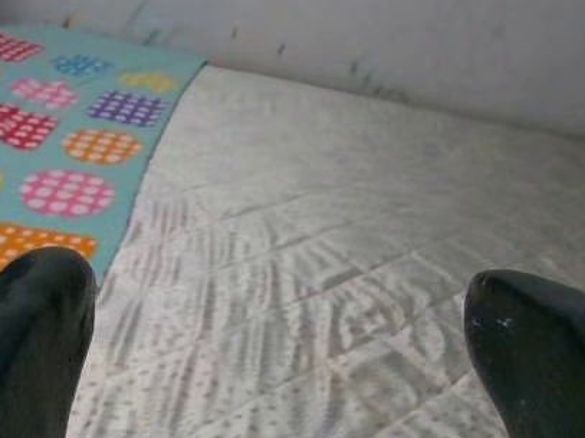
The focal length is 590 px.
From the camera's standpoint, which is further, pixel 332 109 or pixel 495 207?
pixel 332 109

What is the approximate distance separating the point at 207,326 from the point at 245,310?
53mm

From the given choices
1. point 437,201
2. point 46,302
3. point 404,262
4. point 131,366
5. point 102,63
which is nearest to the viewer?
point 46,302

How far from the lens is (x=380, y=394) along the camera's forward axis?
0.595 metres

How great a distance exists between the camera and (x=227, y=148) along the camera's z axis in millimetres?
1027

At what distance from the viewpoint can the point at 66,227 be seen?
726mm

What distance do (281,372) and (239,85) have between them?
0.882m

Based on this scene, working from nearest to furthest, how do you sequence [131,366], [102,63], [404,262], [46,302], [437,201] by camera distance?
[46,302] → [131,366] → [404,262] → [437,201] → [102,63]

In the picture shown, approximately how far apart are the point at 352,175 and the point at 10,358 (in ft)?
3.257

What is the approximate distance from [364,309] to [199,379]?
24.2 cm

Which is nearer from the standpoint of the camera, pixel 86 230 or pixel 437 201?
pixel 86 230

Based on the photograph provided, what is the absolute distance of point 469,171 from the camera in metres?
1.187

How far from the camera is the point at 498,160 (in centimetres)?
127.8

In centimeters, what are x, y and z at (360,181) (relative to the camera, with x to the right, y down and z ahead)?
(11.6, -6.3, 102.7)

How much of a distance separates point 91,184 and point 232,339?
358 mm

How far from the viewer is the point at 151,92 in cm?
116.2

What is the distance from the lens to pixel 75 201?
778mm

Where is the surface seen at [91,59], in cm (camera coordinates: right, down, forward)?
(-43.5, -34.4, 124.2)

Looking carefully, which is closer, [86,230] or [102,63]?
[86,230]

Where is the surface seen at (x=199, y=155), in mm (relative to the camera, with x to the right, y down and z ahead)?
(-158, -106, 980)

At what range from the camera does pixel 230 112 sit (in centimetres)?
117.6

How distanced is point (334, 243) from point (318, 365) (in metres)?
0.253

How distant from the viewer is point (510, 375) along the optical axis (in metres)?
0.089
